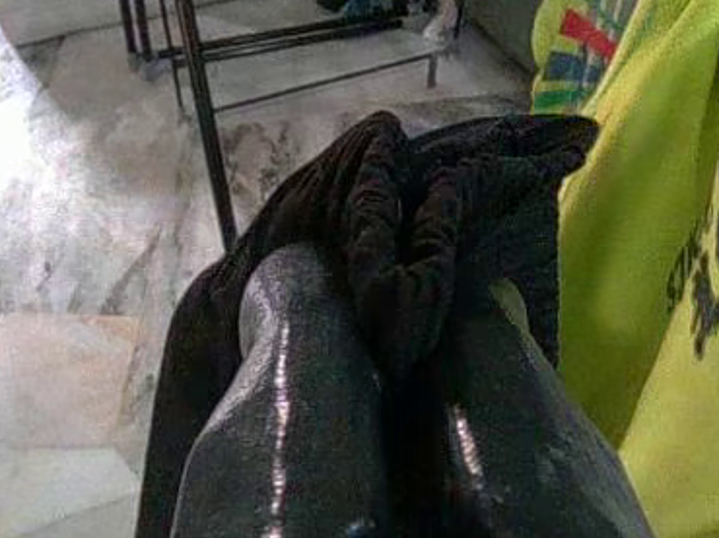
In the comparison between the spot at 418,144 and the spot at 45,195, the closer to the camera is the spot at 418,144.
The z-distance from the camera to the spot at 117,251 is 42 in.
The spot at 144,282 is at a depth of 41 in.
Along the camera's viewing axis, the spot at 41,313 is 39 in out.
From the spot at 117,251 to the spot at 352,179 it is 41 in.
